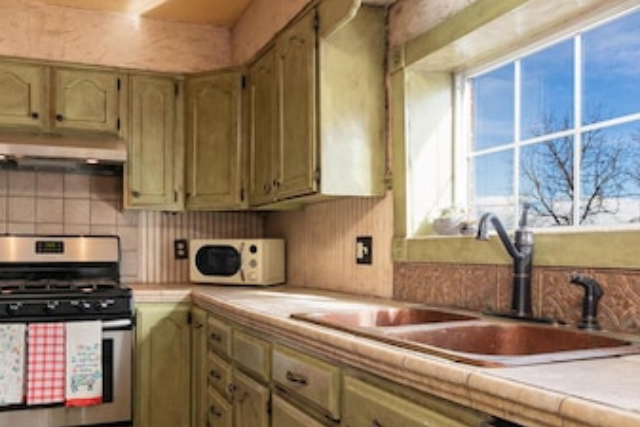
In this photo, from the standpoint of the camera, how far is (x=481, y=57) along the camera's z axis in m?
2.16

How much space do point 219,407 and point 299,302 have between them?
58cm

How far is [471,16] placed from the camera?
1920mm

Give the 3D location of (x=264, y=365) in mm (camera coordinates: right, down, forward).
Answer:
(-181, 488, 1822)

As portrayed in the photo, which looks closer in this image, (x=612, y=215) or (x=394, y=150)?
(x=612, y=215)

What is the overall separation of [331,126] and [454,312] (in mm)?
876

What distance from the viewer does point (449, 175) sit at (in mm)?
2281

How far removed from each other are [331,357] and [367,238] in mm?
1103

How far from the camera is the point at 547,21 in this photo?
1856 millimetres

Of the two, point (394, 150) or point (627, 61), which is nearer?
point (627, 61)

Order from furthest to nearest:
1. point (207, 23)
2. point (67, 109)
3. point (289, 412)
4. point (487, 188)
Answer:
point (207, 23)
point (67, 109)
point (487, 188)
point (289, 412)

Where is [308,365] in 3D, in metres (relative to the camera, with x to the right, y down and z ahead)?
(-0.03, 0.40, 1.52)

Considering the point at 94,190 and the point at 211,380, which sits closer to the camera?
the point at 211,380

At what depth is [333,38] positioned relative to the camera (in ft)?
7.52

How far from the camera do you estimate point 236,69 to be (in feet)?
10.2

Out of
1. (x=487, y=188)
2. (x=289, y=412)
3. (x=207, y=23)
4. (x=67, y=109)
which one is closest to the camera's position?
(x=289, y=412)

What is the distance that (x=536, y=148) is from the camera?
2.00 m

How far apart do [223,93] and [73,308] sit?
138cm

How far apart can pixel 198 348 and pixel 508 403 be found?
198 cm

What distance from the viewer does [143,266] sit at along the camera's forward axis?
3.28 m

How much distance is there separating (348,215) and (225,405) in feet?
3.22

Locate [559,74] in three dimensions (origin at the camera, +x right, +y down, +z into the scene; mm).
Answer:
(719, -418, 1931)

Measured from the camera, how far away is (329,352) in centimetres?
140
